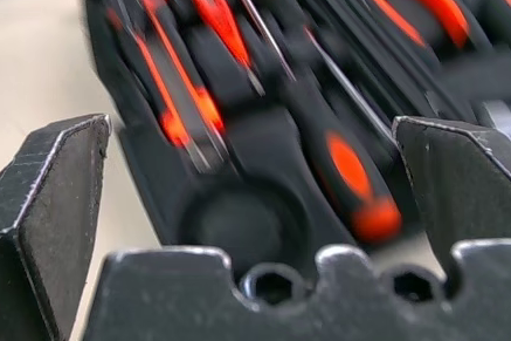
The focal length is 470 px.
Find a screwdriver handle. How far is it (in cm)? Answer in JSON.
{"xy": [351, 179], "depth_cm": 20.9}
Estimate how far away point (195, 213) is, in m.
0.212
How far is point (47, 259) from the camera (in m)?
0.065
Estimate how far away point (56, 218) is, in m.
0.069
